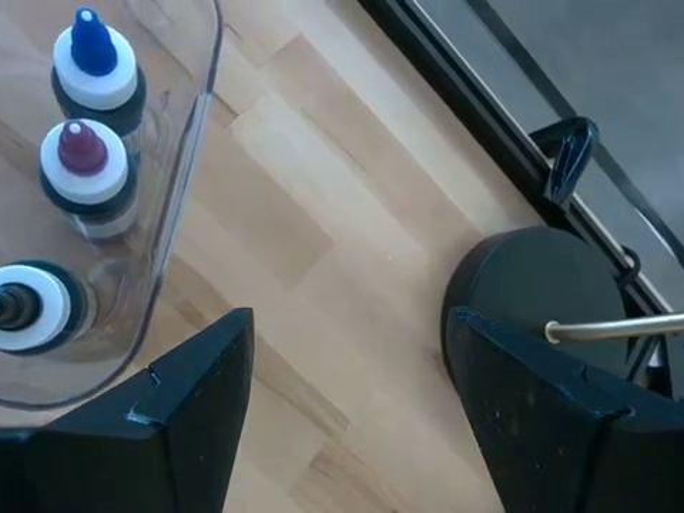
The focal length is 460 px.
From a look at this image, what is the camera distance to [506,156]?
1.142 feet

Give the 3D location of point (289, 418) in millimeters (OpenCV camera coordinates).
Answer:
(-31, 96, 273)

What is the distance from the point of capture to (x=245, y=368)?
0.09 m

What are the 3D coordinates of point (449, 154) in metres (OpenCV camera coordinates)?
(0.078, -0.074, 0.342)

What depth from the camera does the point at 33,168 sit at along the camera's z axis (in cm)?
23.1

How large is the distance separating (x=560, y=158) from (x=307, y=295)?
0.22 meters

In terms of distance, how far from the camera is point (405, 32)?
32.1 cm

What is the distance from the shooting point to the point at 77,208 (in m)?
0.17

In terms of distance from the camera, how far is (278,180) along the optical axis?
11.26 inches

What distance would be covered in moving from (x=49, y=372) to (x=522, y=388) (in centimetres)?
23.4

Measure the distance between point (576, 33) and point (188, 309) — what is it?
6.558ft

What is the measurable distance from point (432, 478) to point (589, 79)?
188.9 centimetres

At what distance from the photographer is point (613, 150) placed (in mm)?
1792

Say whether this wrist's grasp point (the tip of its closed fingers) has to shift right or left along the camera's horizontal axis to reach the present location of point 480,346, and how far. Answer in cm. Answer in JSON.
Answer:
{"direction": "right", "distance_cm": 2.2}

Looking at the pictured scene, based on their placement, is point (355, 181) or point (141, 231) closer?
point (141, 231)

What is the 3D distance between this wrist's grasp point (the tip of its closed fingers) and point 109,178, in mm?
108

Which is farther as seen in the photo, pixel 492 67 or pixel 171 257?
pixel 492 67

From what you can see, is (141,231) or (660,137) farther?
(660,137)

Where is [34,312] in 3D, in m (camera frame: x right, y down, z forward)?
(-0.096, 0.018, 0.139)

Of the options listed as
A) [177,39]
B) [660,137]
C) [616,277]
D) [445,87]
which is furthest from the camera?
[660,137]

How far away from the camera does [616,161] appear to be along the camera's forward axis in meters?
1.79

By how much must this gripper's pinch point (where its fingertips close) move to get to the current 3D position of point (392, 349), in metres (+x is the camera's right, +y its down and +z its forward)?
(0.028, 0.043, 0.196)

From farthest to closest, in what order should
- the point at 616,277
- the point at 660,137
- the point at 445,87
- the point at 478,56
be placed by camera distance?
the point at 660,137 > the point at 478,56 > the point at 616,277 > the point at 445,87

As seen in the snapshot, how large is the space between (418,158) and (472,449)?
20.6cm

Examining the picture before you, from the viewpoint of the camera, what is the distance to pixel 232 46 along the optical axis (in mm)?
283

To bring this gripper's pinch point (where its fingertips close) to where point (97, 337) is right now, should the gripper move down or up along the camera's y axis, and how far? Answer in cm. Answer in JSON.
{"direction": "down", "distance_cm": 2.4}

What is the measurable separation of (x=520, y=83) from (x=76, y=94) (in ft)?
5.65
